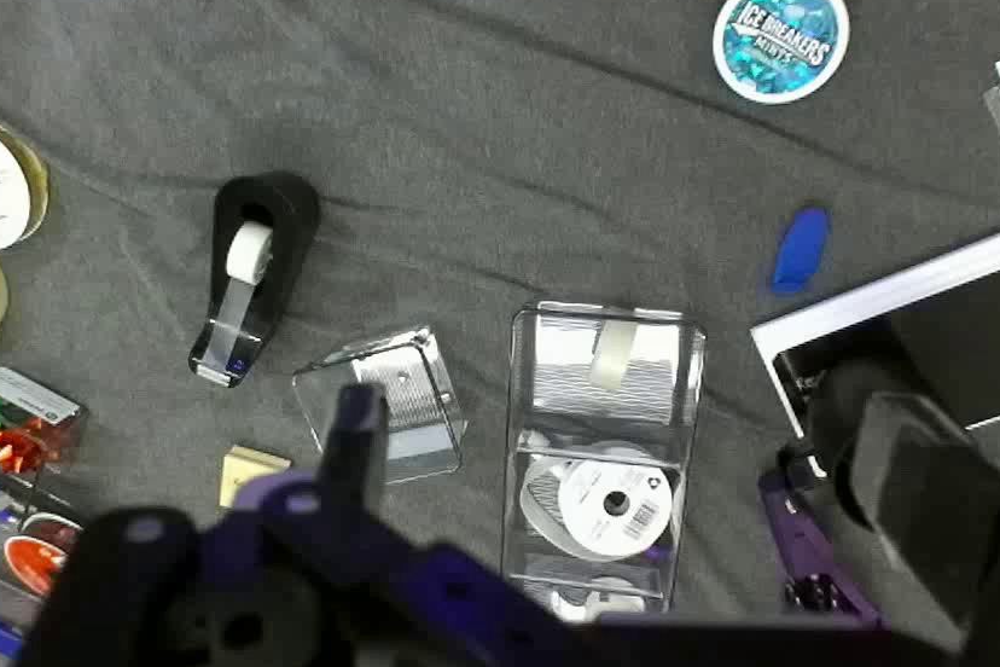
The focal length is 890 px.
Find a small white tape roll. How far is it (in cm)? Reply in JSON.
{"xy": [249, 256], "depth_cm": 62.1}
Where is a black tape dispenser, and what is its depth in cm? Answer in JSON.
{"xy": [265, 204], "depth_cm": 60.6}
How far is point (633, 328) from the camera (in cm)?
60.3
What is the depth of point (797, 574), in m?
0.656
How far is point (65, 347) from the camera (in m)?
0.752
